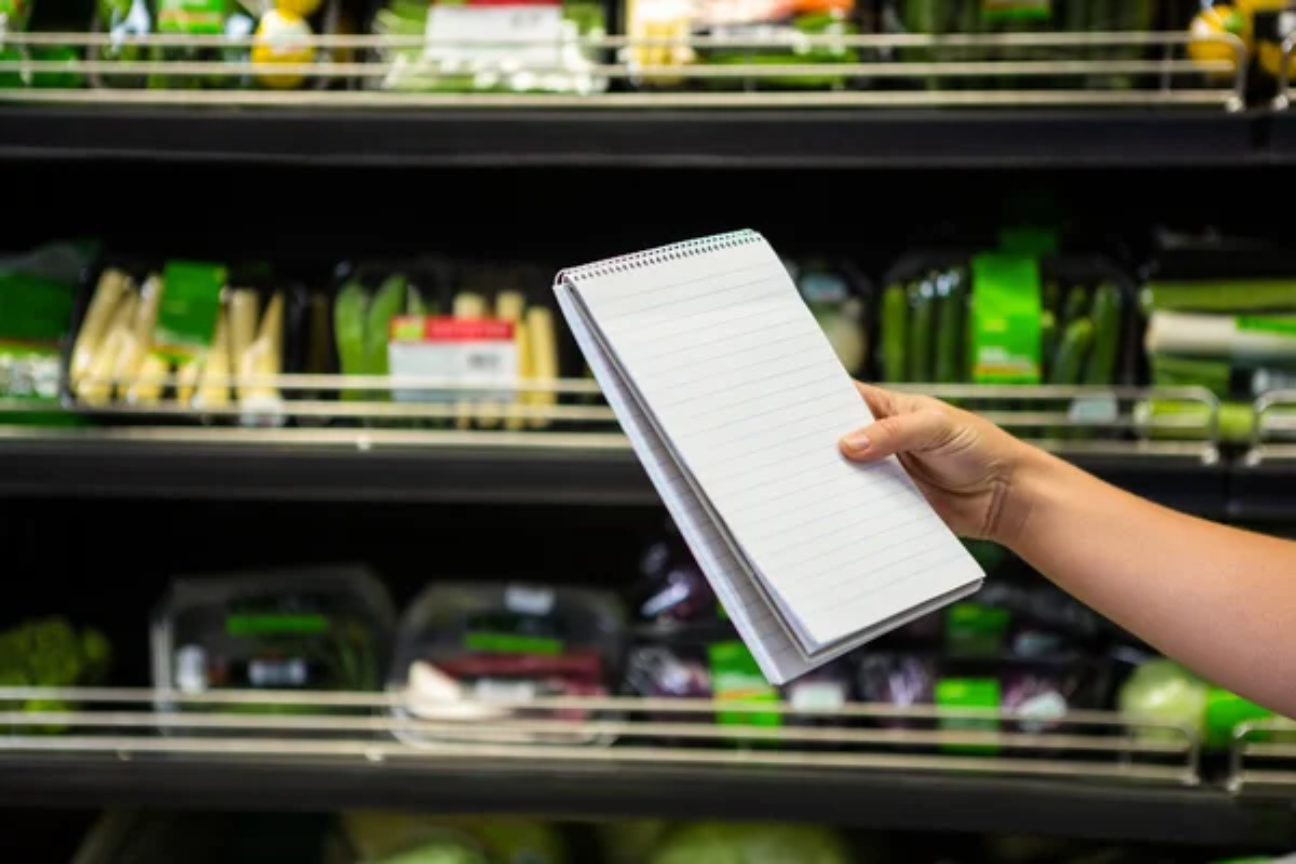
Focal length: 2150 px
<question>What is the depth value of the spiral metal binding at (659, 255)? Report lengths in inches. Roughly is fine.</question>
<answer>40 in</answer>
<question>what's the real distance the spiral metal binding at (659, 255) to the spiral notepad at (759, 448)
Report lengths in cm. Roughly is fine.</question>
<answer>10 cm</answer>
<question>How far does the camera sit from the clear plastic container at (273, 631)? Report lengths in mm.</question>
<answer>1514 mm</answer>
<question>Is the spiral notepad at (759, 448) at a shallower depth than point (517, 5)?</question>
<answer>Yes</answer>
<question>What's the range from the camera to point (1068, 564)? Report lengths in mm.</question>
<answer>1127 mm</answer>
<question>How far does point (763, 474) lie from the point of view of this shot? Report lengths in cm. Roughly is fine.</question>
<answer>98 cm</answer>
